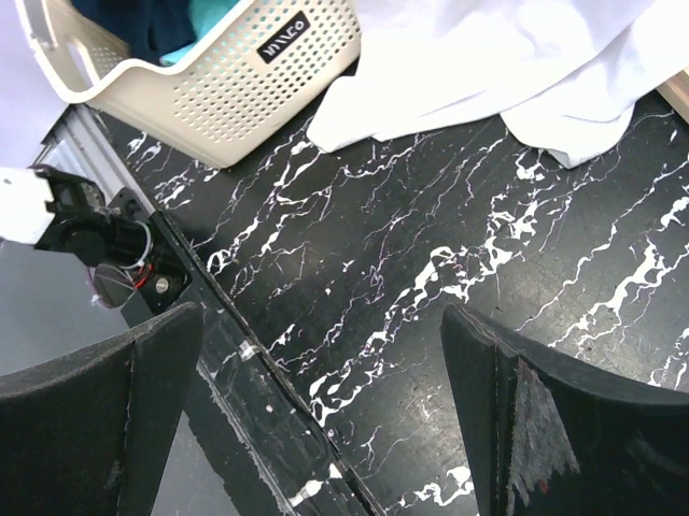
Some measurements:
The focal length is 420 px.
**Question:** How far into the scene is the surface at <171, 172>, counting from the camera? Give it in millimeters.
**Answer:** about 580 millimeters

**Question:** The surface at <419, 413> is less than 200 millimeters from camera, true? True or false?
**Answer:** false

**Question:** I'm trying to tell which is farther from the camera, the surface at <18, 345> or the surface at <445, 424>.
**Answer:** the surface at <18, 345>

